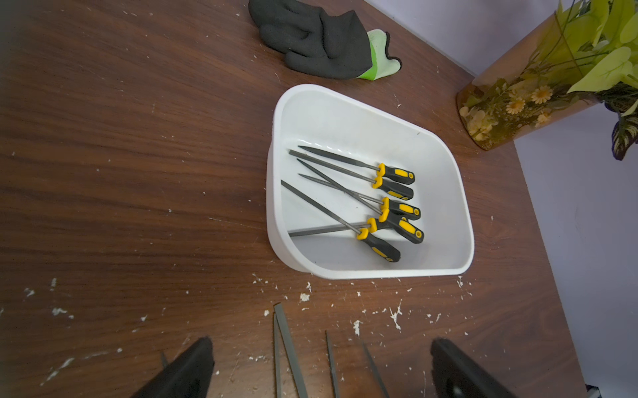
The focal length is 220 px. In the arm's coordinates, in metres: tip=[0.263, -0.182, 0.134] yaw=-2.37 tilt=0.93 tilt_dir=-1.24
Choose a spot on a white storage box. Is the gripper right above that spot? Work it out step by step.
White storage box: pixel (322, 119)
Where the gripper would land: (251, 322)
Error right in the picture: about 0.045 m
Error up in the picture: about 0.184 m
Picture right, in the arm's axes = (cos(yaw), sin(yaw)) = (cos(-2.37), sin(-2.37)) = (-0.717, -0.697)
Picture up, in the arm's axes = (-sin(yaw), cos(yaw)) = (0.697, -0.717)
Move = error right * picture right + error up * picture up = 0.045 * (-0.717, -0.697) + 0.184 * (0.697, -0.717) = (0.096, -0.163) m
Target = tip + move = (0.263, -0.182) + (0.096, -0.163) = (0.359, -0.345) m
Distance to move = sqrt(0.096^2 + (-0.163)^2) = 0.189 m
Lined up (within 0.02 m)? 0.189 >= 0.02, so no
